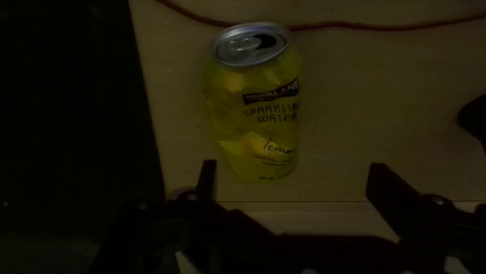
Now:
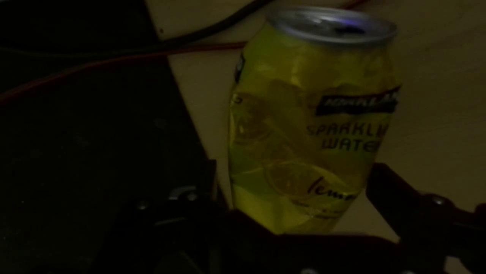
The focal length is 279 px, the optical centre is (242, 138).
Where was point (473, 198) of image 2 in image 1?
[334, 135]
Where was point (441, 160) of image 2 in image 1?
[320, 101]
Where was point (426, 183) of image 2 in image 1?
[307, 118]
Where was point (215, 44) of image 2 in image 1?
out of view
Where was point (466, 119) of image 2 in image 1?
[342, 72]
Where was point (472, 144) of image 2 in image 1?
[342, 92]
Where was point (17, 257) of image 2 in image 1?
out of view
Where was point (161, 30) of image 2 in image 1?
out of view
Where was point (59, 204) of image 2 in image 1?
out of view
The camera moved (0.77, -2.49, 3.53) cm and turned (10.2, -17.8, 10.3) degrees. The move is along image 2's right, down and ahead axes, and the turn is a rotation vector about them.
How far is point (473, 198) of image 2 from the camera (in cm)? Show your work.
Match in image 1: (334, 135)
Lens distortion: small
With the camera's turn undone = (334, 135) rotated by (-10.2, 17.8, -10.3) degrees = (449, 161)
Disparity in y = 161 - 198 = -37 px
Pixels from centre = 161 - 138 = 23 px
Depth = (focal length * move down - pixels from centre * move ahead) / disparity = (279 * (-2.49) - 23 * 3.53) / (-37) = (-694.71 - 81.19) / (-37) = -775.9 / (-37) = 21.0 cm
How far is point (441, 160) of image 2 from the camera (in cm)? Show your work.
Match in image 1: (320, 101)
Lens distortion: small
With the camera's turn undone = (320, 101) rotated by (-10.2, 17.8, -10.3) degrees = (419, 126)
Disparity in y = 126 - 160 = -34 px
Pixels from centre = 126 - 138 = -12 px
Depth = (focal length * move down - pixels from centre * move ahead) / disparity = (279 * (-2.49) - (-12) * 3.53) / (-34) = (-694.71 - (-42.36)) / (-34) = -652.35 / (-34) = 19.2 cm
